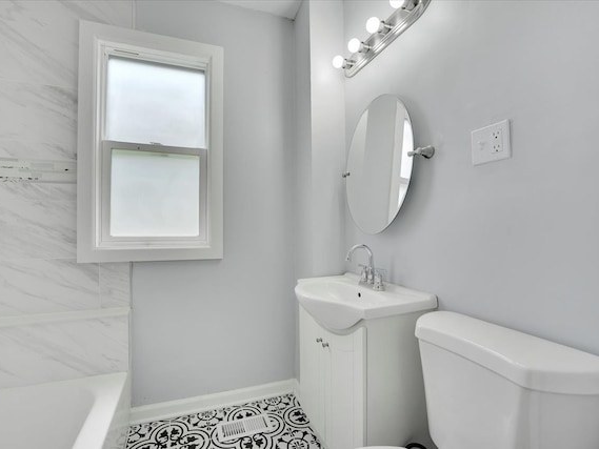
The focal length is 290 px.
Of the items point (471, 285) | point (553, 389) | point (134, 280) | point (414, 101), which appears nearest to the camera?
point (553, 389)

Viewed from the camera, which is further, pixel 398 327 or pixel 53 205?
pixel 53 205

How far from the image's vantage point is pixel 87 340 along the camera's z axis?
149 centimetres

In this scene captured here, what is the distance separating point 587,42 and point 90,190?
2033mm

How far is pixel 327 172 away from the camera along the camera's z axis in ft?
5.93

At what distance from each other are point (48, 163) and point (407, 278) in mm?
1947

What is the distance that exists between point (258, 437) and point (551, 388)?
1.40 m

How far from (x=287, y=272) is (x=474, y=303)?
119 centimetres

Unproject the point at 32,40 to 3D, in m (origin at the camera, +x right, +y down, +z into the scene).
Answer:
(-1.43, -0.99, 1.48)

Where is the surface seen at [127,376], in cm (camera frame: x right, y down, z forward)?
(-94, 83, 152)

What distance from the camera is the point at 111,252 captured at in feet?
5.07

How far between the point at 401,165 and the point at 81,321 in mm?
1812

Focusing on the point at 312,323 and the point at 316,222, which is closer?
the point at 312,323

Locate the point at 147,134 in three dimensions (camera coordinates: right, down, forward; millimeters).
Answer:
(-938, -559, 1734)

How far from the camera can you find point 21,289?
1.45 m

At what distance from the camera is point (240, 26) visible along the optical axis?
191 cm

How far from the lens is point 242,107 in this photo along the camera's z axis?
74.8 inches

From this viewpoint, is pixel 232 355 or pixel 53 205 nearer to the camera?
pixel 53 205

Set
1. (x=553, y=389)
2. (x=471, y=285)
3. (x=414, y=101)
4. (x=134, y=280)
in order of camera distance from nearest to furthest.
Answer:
(x=553, y=389) < (x=471, y=285) < (x=414, y=101) < (x=134, y=280)

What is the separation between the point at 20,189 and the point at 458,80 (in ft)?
6.96

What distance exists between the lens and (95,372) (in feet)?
4.91

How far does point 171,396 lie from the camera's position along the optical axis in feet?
5.60

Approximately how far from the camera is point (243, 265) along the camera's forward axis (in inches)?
74.5
